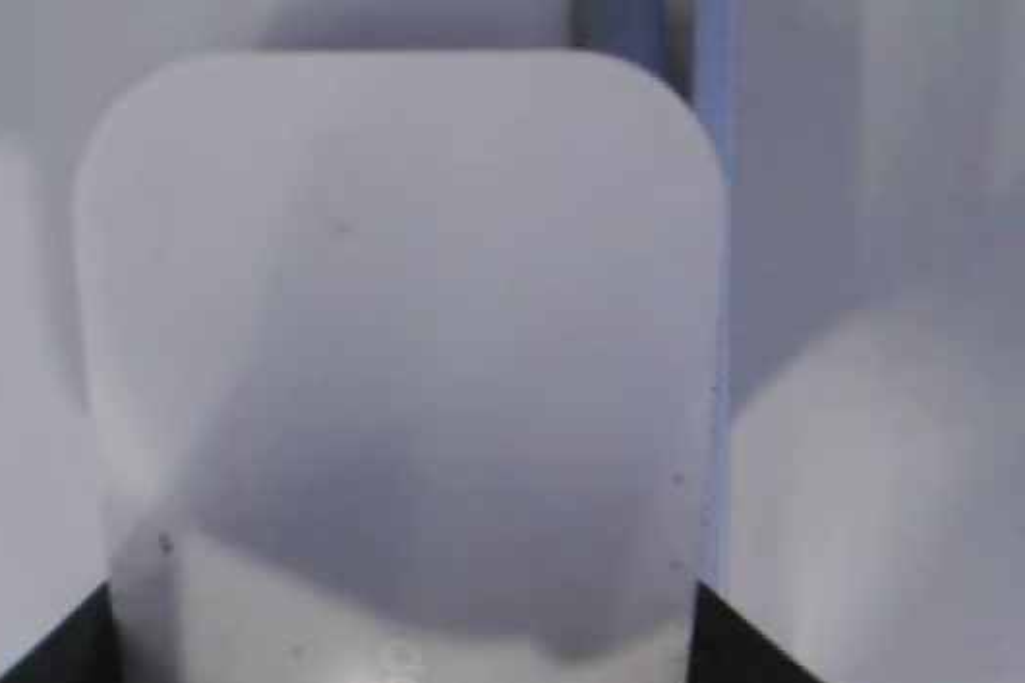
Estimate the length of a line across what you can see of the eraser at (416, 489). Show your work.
Real size ≈ 6.1 cm
Endpoints: (109, 489), (701, 489)
Apparent size = 701 - 109 = 592 px
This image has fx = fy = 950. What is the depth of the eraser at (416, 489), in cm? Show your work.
Distance = focal length * real size / apparent size = 950 * 6.1 / 592 = 9.8 cm
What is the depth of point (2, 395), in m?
0.14
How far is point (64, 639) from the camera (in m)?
0.10
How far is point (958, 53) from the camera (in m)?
0.12
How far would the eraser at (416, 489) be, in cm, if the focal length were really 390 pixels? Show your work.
Distance = focal length * real size / apparent size = 390 * 6.1 / 592 = 4.0 cm
